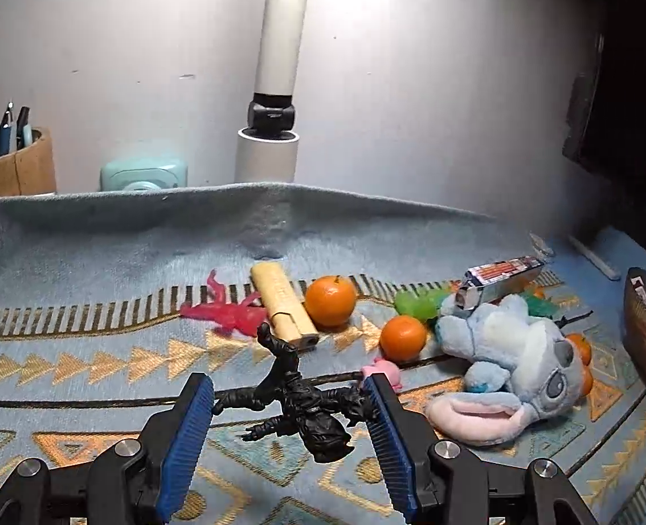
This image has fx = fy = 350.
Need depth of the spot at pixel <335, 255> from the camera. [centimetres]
30.9
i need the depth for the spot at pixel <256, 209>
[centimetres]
25.7
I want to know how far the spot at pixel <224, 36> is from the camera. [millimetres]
254
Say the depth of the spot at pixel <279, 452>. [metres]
0.167
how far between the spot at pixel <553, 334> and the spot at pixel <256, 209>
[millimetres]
240
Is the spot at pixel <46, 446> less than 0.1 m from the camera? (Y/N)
N
